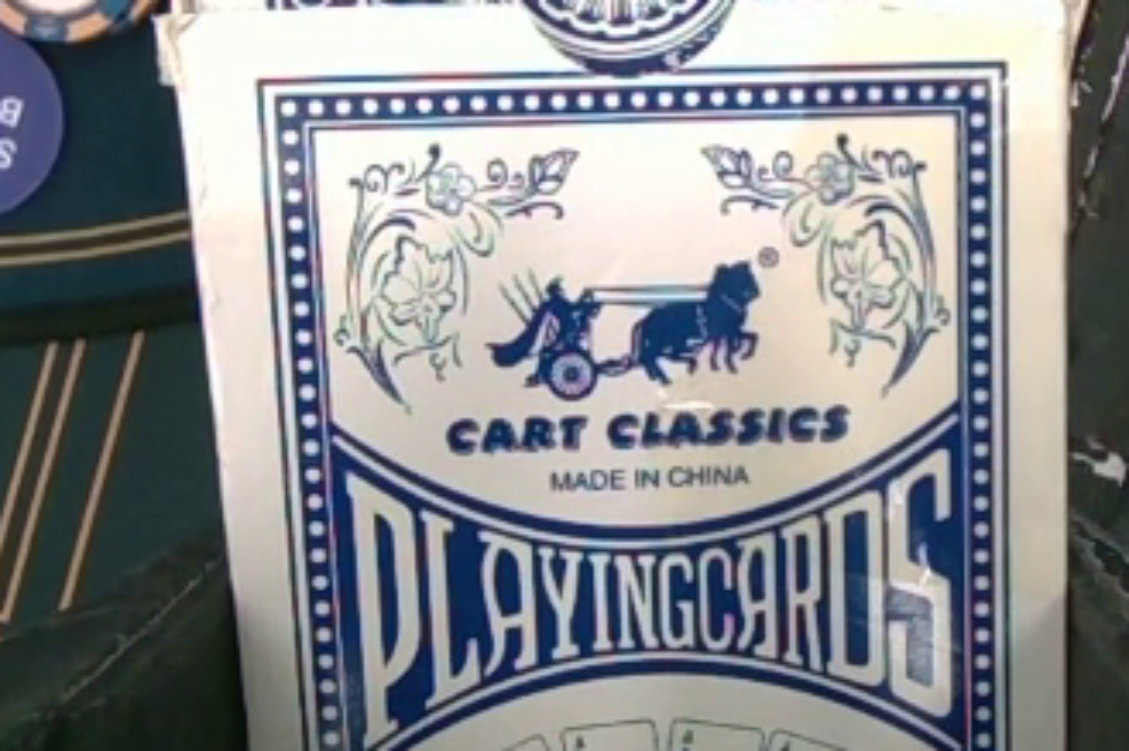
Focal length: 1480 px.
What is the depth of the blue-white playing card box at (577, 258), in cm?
10.8
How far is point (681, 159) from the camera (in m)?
0.108
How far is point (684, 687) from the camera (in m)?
0.092
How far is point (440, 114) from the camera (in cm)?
10.7
